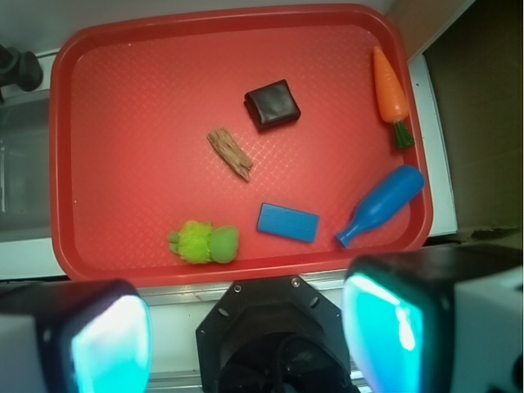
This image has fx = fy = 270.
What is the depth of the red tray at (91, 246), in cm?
30.6
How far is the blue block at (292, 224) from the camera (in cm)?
29.2
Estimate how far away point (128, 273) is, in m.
0.293
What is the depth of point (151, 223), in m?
0.304
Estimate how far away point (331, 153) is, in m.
0.315
